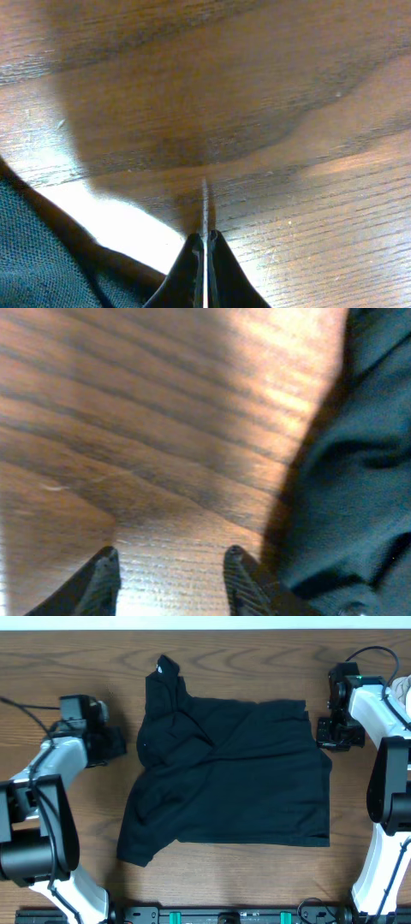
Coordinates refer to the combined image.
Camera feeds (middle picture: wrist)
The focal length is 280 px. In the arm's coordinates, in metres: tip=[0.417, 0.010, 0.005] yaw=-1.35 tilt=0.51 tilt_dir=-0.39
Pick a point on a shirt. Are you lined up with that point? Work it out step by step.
Shirt: at (380, 479)
Going straight down, the gripper lands at: (156, 544)
Offset right in the picture: about 0.086 m
Offset up in the picture: about 0.027 m
Picture right, in the arm's axes = (cos(yaw), sin(yaw)) = (cos(-1.35), sin(-1.35)) = (0.219, -0.976)
Picture up, in the arm's axes = (-sin(yaw), cos(yaw)) = (0.976, 0.219)
Move = offset right * picture right + offset up * picture up = 0.086 * (0.219, -0.976) + 0.027 * (0.976, 0.219) = (0.045, -0.078) m
Target = tip + move = (0.417, 0.010) + (0.045, -0.078) = (0.462, -0.068) m
Length of the move = sqrt(0.045^2 + (-0.078)^2) = 0.090 m
Lined up (within 0.02 m)? 0.090 >= 0.02, so no
